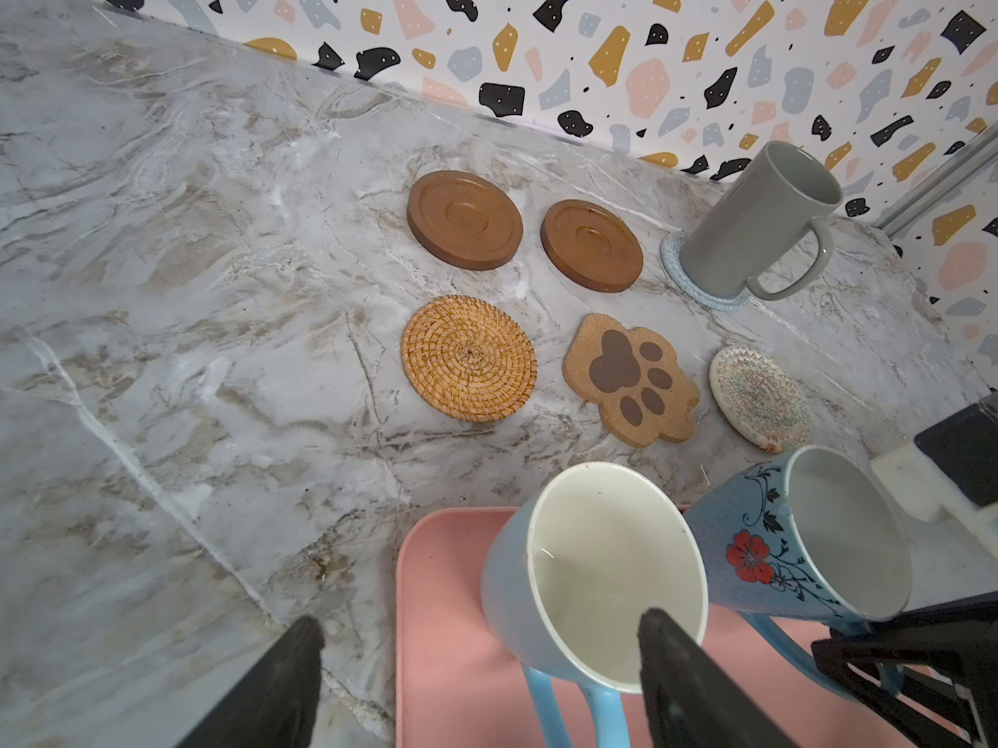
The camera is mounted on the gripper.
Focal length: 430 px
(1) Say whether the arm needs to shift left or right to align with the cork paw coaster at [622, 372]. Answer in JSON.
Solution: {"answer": "right"}
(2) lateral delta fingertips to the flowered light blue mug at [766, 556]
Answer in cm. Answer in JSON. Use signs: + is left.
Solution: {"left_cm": -14.4}
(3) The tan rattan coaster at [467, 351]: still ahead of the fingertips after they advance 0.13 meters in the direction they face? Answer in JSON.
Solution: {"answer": true}
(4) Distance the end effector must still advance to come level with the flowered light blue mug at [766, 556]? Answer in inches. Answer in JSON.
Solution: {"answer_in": 3.7}
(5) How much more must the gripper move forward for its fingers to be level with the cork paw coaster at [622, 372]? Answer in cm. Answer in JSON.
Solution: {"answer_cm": 26.6}
